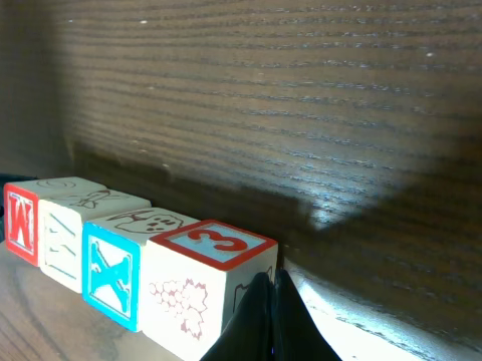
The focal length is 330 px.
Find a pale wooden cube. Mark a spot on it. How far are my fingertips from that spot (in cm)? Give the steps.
Where the fingertips would meet: pixel (261, 298), depth ≈ 9.5 cm
Pale wooden cube: pixel (203, 260), depth ≈ 8.7 cm
Forward = object depth − fingertip depth = 8.7 − 9.5 = -0.8 cm
Right of the fingertips ≈ -1.5 cm
Down from the fingertips ≈ -1.3 cm
Total distance = √(forward² + right² + down²) = √((-0.8)² + (-1.5)² + (-1.3)²) = 2.1 cm
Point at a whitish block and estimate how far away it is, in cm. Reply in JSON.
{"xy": [116, 235], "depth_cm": 10.1}
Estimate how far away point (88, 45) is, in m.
0.148
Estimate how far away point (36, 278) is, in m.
0.195
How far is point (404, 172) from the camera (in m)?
0.088
